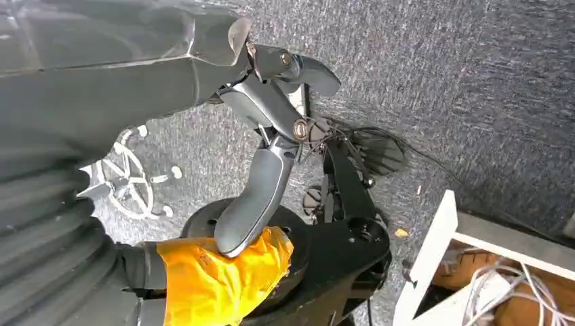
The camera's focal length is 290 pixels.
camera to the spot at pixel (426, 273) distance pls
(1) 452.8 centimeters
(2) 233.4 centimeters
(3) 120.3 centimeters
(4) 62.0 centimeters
(4) 62.0 centimeters
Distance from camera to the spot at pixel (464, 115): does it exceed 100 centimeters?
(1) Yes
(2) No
(2) No
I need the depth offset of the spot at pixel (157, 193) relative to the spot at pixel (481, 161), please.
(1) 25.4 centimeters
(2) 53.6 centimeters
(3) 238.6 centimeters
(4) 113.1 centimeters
(2) 53.6 centimeters
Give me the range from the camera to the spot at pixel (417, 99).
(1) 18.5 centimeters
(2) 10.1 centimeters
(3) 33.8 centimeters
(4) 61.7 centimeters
(4) 61.7 centimeters
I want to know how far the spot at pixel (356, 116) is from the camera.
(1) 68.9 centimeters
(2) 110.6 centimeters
(1) 68.9 centimeters
